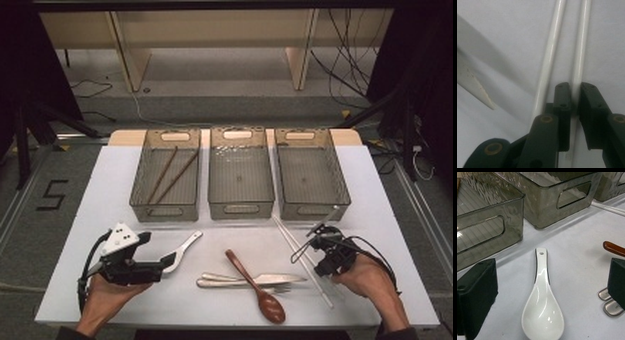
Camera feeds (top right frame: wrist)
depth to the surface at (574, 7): 10.0 cm
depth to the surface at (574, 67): 10.6 cm
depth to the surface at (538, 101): 11.4 cm
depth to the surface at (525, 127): 11.9 cm
